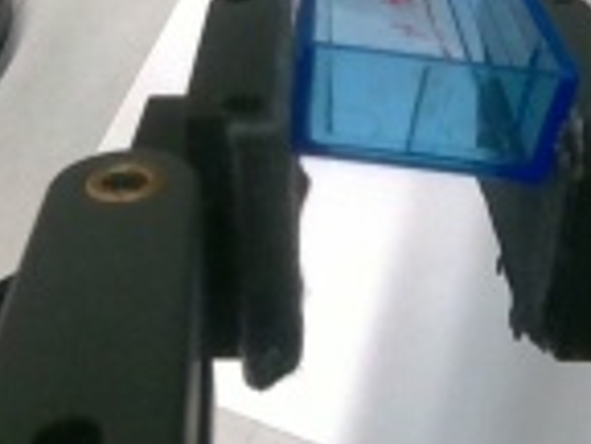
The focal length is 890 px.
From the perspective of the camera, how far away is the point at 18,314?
0.063 m

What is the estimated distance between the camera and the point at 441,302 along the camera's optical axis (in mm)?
198

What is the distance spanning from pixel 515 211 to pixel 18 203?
0.429 ft

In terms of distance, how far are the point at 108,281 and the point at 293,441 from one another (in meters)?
0.125

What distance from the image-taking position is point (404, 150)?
8.8 cm

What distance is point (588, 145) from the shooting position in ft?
0.268

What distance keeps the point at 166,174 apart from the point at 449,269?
0.427ft

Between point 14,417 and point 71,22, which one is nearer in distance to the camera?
point 14,417

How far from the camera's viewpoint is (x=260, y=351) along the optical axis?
9.2 cm

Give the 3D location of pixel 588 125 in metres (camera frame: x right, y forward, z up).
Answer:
(0.027, 0.081, 0.009)

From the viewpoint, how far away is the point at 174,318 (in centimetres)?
6.3

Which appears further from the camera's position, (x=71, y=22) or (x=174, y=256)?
(x=71, y=22)

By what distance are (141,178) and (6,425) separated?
0.102 feet

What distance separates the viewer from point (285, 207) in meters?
0.085

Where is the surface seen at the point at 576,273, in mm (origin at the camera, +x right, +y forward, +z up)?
(28, 88, -5)

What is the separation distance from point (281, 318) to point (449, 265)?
0.118 meters

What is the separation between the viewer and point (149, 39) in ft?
0.719

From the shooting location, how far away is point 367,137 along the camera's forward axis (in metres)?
0.088

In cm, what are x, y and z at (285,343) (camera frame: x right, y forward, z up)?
(-0.1, 9.1, -1.2)

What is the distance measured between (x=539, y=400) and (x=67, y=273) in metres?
0.145
